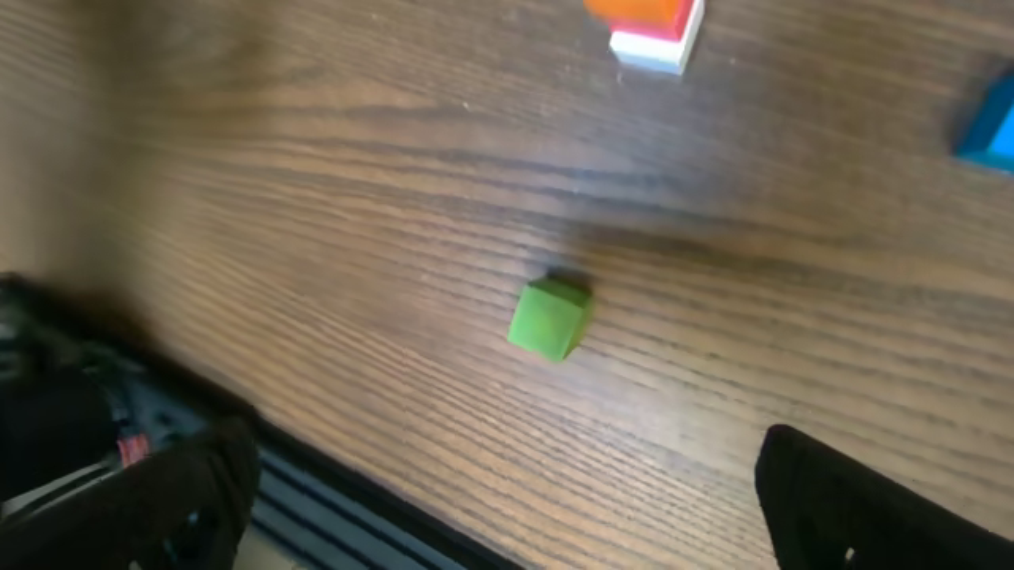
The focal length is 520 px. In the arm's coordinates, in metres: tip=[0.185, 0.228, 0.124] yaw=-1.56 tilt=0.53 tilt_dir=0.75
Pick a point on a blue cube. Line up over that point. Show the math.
Blue cube: pixel (989, 117)
Where the gripper would land: (625, 329)
Error right in the picture ≈ 0.112 m
Error up in the picture ≈ 0.080 m
Picture right, in the arm's axes = (cos(yaw), sin(yaw)) = (cos(-1.56), sin(-1.56)) = (0.011, -1.000)
Picture up, in the arm's axes = (-sin(yaw), cos(yaw)) = (1.000, 0.011)
Move = error right × picture right + error up × picture up = 0.112 × (0.011, -1.000) + 0.080 × (1.000, 0.011) = (0.081, -0.111) m
Target = tip + move = (0.185, 0.228) + (0.081, -0.111) = (0.266, 0.117) m
Length of the move = √(0.081² + (-0.111)²) = 0.137 m
Already lined up (within 0.02 m)? 0.137 ≥ 0.02, so no
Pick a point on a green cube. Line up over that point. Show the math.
Green cube: pixel (552, 319)
Where the gripper would land: (625, 329)
Error right in the picture ≈ -0.026 m
Error up in the picture ≈ 0.006 m
Picture right, in the arm's axes = (cos(yaw), sin(yaw)) = (cos(-1.56), sin(-1.56)) = (0.011, -1.000)
Picture up, in the arm's axes = (-sin(yaw), cos(yaw)) = (1.000, 0.011)
Move = error right × picture right + error up × picture up = -0.026 × (0.011, -1.000) + 0.006 × (1.000, 0.011) = (0.006, 0.026) m
Target = tip + move = (0.185, 0.228) + (0.006, 0.026) = (0.191, 0.254) m
Length of the move = √(0.006² + 0.026²) = 0.027 m
Already lined up (within 0.02 m)? 0.027 ≥ 0.02, so no
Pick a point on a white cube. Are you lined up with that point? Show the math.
White cube: pixel (653, 51)
Where the gripper would land: (625, 329)
Error right in the picture ≈ 0.010 m
Error up in the picture ≈ 0.108 m
Picture right, in the arm's axes = (cos(yaw), sin(yaw)) = (cos(-1.56), sin(-1.56)) = (0.011, -1.000)
Picture up, in the arm's axes = (-sin(yaw), cos(yaw)) = (1.000, 0.011)
Move = error right × picture right + error up × picture up = 0.010 × (0.011, -1.000) + 0.108 × (1.000, 0.011) = (0.108, -0.009) m
Target = tip + move = (0.185, 0.228) + (0.108, -0.009) = (0.293, 0.219) m
Length of the move = √(0.108² + (-0.009)²) = 0.108 m
Lined up (within 0.02 m)? 0.108 ≥ 0.02, so no
